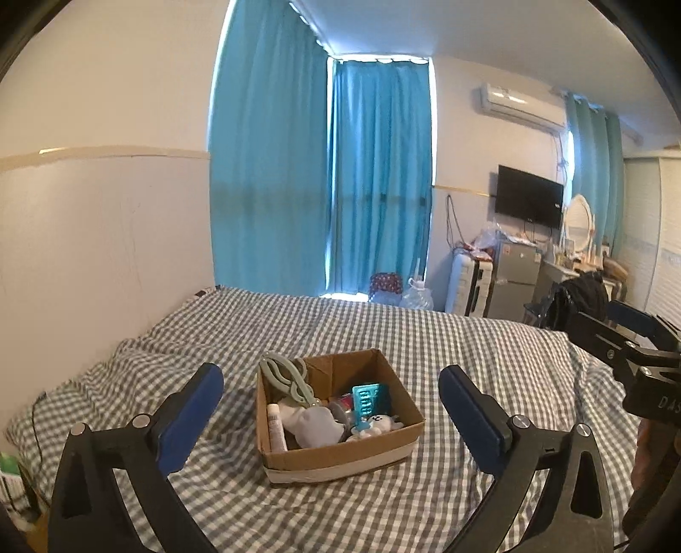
The camera depth at pixel (402,200) is 210 cm.
In terms of distance to the camera, between pixel (263,142) and pixel (510,397) the larger belongs to pixel (263,142).
Pixel (520,302) sits 162 cm from the camera.
Of pixel (372,362) and pixel (410,493), the camera is closer to pixel (410,493).
The camera sees pixel (301,486) at a depth of 29 cm.
